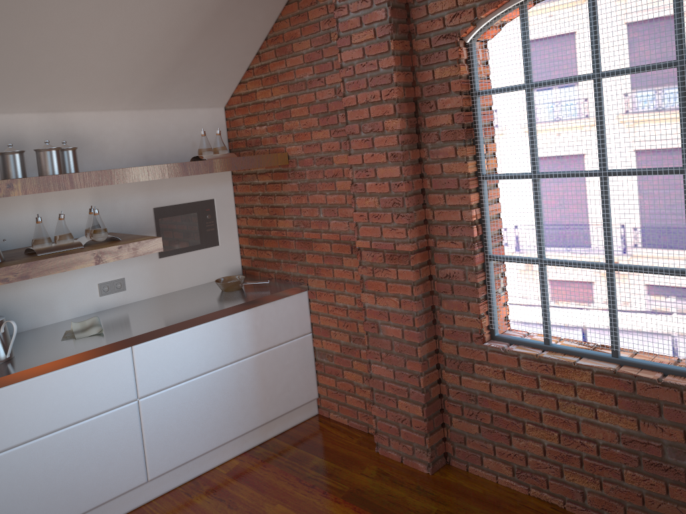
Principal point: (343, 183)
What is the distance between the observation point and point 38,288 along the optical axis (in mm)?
3315

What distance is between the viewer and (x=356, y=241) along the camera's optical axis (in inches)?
126

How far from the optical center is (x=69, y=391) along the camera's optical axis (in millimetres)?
2737

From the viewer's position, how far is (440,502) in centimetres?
278

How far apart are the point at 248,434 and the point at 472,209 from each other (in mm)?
1888

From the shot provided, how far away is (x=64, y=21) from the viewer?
2906mm

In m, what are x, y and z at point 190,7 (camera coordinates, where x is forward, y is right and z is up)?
(3.24, -0.84, 0.97)

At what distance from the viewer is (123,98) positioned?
3586mm

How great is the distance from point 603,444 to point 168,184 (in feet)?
9.39

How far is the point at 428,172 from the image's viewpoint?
297 cm

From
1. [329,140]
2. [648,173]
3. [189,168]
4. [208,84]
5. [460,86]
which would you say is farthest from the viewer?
[208,84]

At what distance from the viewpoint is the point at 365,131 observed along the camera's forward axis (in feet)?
10.1

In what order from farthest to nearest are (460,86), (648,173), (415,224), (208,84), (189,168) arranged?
(208,84), (189,168), (415,224), (460,86), (648,173)

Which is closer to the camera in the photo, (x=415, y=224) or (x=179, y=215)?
(x=415, y=224)

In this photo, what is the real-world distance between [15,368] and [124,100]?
5.43 ft

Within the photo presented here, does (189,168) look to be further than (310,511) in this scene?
Yes

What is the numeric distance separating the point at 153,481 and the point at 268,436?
2.41 feet

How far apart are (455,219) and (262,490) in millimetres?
1705

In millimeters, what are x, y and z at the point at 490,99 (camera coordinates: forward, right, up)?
(2956, 741, 419)

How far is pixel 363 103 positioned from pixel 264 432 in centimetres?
204

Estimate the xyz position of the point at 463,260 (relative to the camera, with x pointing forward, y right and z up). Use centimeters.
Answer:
(288, 59, -38)

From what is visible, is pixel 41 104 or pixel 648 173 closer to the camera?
pixel 648 173

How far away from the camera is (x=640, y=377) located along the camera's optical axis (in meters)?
2.35
